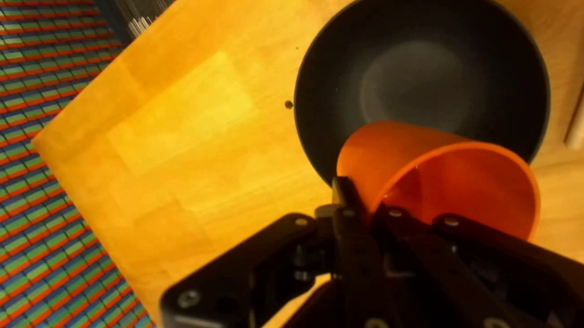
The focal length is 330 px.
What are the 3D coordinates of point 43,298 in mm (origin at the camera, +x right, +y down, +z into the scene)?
(-429, 229, 576)

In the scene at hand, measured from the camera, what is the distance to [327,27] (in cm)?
23.7

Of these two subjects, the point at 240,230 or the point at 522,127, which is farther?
the point at 240,230

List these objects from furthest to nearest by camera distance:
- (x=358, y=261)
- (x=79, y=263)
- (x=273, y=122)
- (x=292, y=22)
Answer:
(x=79, y=263)
(x=273, y=122)
(x=292, y=22)
(x=358, y=261)

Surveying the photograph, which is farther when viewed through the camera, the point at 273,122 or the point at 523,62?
the point at 273,122

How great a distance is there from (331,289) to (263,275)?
2.1 cm

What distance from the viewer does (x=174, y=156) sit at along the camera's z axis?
1.513ft

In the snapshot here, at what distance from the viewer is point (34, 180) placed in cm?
61.8

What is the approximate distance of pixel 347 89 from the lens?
0.30 m

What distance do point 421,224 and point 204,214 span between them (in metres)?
0.41

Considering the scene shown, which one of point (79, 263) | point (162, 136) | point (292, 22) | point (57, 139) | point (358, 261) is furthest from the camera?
point (79, 263)

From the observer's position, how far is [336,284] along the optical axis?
92 mm

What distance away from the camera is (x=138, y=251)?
2.006 ft

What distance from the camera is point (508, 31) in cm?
20.4

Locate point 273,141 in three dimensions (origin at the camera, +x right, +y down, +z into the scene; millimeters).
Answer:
(-22, -27, 378)

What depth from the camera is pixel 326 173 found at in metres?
0.29

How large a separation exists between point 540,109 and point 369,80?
13.3 centimetres

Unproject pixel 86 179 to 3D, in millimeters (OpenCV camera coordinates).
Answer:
(-361, 25, 585)

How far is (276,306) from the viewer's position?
0.362 feet

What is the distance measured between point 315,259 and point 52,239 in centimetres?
66.7

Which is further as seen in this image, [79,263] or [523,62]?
[79,263]

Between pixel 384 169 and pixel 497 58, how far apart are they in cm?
16.2

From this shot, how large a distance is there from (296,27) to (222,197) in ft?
0.80
